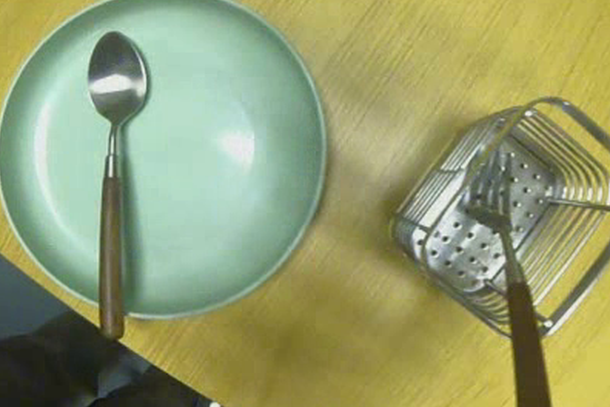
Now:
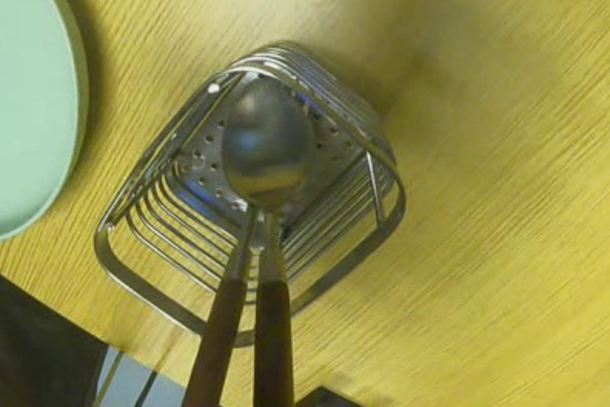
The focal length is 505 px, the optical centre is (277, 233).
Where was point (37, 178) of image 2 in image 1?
[250, 251]
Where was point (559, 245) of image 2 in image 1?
out of view
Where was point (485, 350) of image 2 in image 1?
out of view
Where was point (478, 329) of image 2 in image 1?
out of view
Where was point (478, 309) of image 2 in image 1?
out of view
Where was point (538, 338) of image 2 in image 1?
out of view
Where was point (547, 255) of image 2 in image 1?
out of view
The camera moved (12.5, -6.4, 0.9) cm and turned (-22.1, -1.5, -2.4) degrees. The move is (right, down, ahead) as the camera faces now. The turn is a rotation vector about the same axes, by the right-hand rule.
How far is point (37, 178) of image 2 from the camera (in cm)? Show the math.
Match in image 1: (250, 251)
Lens distortion: too large to triangulate
Estimated depth ≈ 25.8 cm
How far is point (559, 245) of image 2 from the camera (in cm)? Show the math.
Match in image 1: out of view, so can't triangulate
Estimated depth ≈ 23.9 cm
